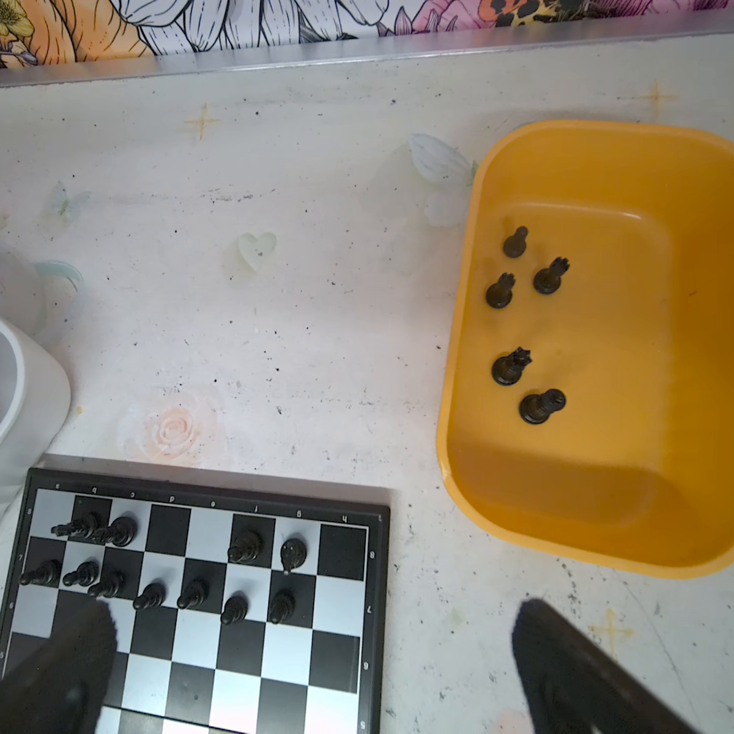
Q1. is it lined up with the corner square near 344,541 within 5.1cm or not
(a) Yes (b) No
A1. (b) No

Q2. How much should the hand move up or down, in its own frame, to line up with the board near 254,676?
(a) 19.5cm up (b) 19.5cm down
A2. (b) 19.5cm down

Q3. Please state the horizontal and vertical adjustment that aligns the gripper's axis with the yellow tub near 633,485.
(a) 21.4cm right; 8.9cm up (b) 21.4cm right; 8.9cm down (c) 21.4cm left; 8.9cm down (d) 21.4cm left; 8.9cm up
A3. (b) 21.4cm right; 8.9cm down

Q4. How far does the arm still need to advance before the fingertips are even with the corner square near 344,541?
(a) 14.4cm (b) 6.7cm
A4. (a) 14.4cm

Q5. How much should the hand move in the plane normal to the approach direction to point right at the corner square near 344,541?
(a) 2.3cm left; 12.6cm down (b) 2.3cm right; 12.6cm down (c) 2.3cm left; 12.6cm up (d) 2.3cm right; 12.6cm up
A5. (b) 2.3cm right; 12.6cm down

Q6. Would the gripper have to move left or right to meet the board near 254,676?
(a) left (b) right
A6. (a) left

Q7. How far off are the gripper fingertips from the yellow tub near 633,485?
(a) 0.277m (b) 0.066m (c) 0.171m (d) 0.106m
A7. (a) 0.277m

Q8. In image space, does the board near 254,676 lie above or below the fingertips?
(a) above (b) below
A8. (b) below

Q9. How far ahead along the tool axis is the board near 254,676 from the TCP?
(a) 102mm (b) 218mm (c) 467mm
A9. (a) 102mm

